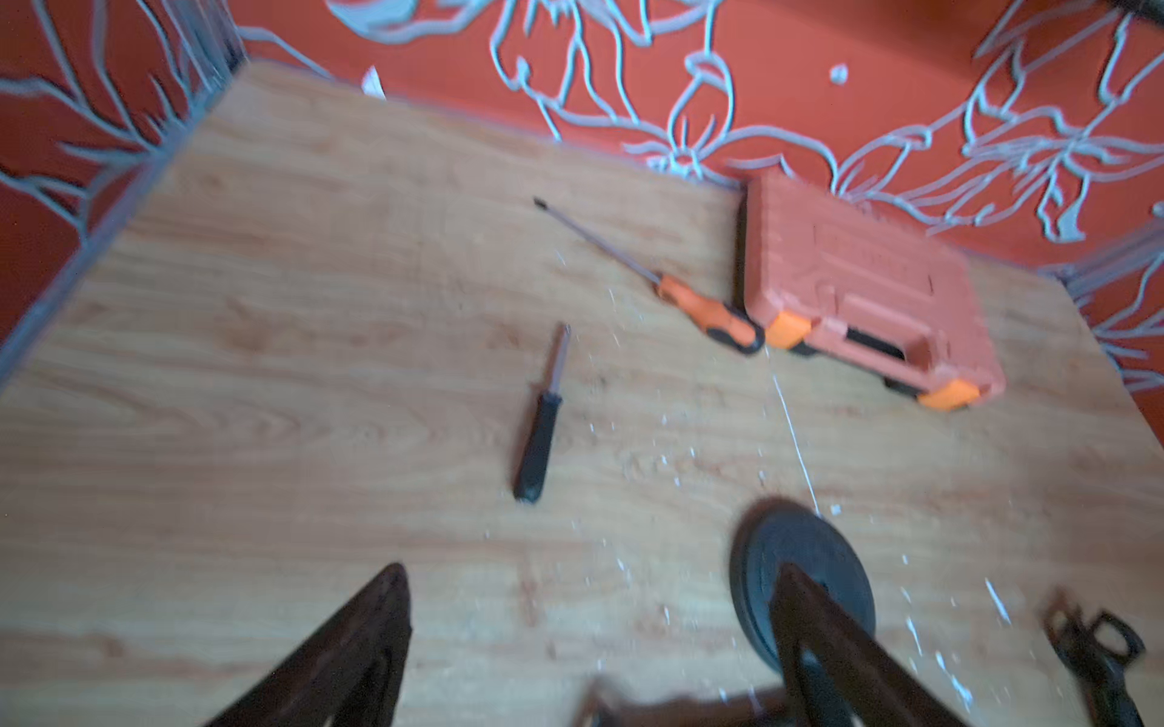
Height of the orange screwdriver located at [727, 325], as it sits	3 cm
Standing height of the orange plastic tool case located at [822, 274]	6 cm
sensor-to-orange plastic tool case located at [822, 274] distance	39 cm
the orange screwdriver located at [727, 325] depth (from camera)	37 cm
